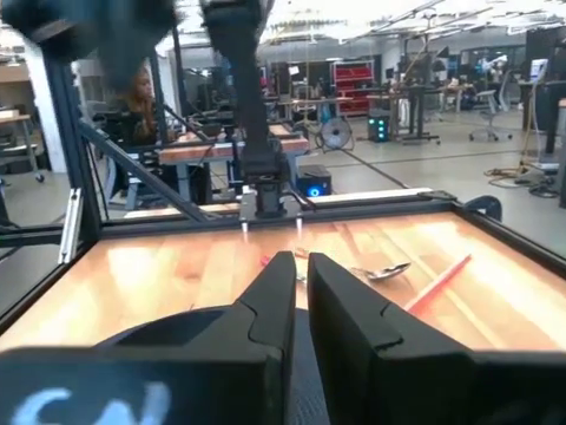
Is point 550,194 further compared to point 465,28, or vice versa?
point 465,28

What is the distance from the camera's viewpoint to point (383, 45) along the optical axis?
4194 mm

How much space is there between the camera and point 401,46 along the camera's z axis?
13.844 ft

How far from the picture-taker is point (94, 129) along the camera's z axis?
0.645 meters

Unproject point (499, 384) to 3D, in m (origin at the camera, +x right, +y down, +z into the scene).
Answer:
(0.020, 0.016, 0.036)

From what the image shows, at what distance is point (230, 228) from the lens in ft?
2.403

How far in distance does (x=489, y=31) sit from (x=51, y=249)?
496.6cm

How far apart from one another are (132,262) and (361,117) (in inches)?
159.22

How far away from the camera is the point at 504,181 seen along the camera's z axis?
3.419 m

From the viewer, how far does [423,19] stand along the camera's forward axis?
13.653 ft

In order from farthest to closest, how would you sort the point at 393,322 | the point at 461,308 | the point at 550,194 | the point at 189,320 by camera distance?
the point at 550,194 → the point at 461,308 → the point at 189,320 → the point at 393,322

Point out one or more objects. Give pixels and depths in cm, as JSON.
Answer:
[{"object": "spoon", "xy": [384, 270], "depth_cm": 54.7}]

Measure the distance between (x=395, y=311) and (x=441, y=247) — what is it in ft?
1.932

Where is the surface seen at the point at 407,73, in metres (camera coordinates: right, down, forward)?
(1.387, -1.553, 4.308)

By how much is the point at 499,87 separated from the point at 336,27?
6.620ft

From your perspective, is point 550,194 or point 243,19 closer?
point 243,19

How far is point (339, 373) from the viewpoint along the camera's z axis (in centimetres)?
7.9

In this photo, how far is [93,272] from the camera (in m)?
0.584
